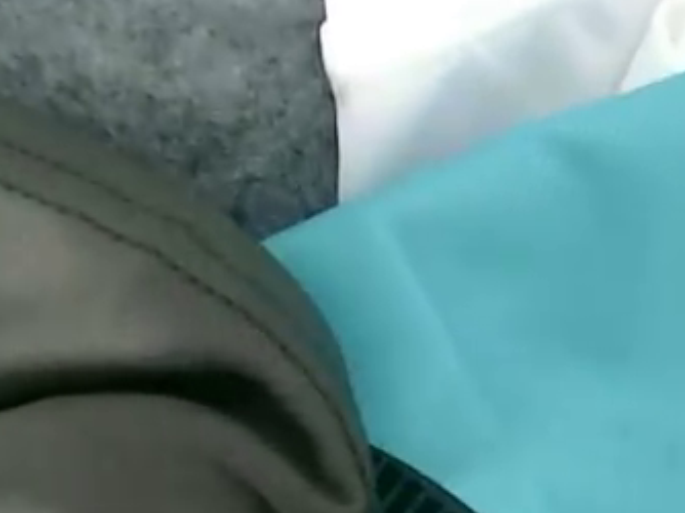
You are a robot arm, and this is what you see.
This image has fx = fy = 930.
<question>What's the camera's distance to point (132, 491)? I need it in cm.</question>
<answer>Maybe 10.7 cm.</answer>
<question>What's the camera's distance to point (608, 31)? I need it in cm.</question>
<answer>Maybe 13.4 cm.</answer>
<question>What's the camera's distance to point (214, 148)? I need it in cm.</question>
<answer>Maybe 14.8 cm.</answer>
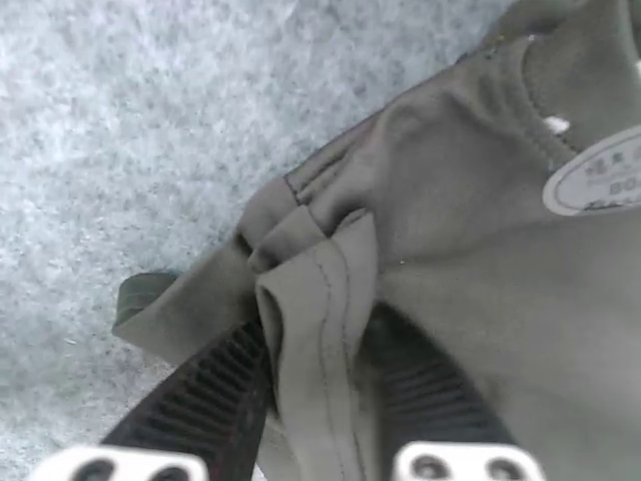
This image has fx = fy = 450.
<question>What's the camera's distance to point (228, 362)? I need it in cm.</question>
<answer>Maybe 10.4 cm.</answer>
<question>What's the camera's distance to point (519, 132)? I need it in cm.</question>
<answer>Maybe 11.8 cm.</answer>
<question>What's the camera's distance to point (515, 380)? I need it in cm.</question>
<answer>Maybe 14.2 cm.</answer>
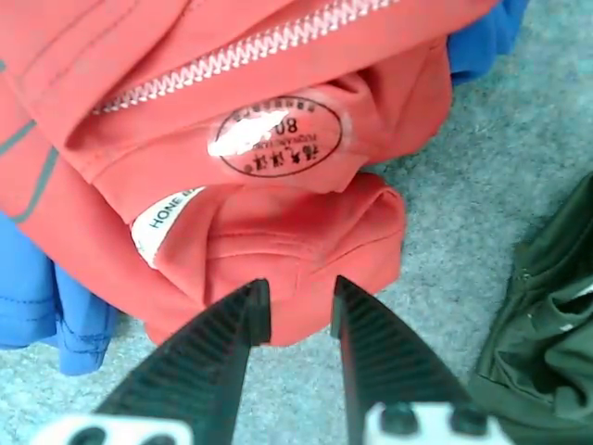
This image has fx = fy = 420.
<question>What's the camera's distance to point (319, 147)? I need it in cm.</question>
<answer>Maybe 10.5 cm.</answer>
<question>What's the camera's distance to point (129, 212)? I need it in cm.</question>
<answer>Maybe 11.9 cm.</answer>
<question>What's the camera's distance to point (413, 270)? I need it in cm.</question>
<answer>Maybe 17.3 cm.</answer>
